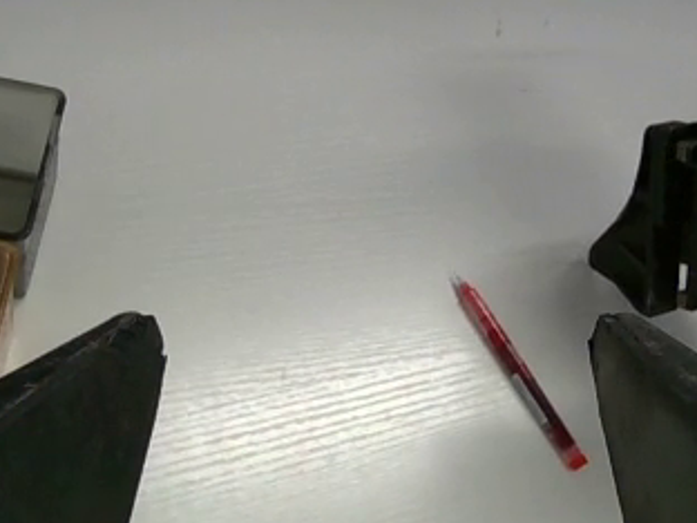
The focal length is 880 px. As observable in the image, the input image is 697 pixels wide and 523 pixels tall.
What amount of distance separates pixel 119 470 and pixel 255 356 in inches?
11.68

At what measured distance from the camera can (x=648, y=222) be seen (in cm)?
43.5

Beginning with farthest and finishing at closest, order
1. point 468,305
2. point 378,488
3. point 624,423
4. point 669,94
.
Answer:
point 669,94, point 468,305, point 378,488, point 624,423

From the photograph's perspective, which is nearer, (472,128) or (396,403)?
(396,403)

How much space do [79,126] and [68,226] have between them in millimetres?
61

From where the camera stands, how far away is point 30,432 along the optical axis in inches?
4.04

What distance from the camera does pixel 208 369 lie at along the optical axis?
419mm

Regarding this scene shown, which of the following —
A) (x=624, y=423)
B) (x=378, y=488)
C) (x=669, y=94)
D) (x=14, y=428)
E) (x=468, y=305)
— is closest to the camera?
(x=14, y=428)

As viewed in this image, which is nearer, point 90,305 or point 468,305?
point 90,305

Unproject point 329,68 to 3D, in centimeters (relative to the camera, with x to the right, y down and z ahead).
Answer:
(-1.1, -11.8, 53.2)

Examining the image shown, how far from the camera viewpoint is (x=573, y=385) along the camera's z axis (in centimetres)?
47.1

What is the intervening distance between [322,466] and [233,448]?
0.042 metres

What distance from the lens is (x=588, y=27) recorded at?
0.624 m

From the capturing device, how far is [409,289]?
47.2cm

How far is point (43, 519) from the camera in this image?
0.106 meters

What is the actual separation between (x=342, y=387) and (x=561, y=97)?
0.882 feet

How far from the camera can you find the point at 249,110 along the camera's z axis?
499mm

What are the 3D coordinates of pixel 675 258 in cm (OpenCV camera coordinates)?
(16.6, -0.2, 43.2)

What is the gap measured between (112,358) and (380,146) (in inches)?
15.61

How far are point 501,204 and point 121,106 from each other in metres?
0.223

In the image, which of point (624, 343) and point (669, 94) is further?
point (669, 94)

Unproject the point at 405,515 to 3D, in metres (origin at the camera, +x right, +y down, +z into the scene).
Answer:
(0.027, 0.118, 0.411)

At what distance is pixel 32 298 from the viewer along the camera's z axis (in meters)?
0.413
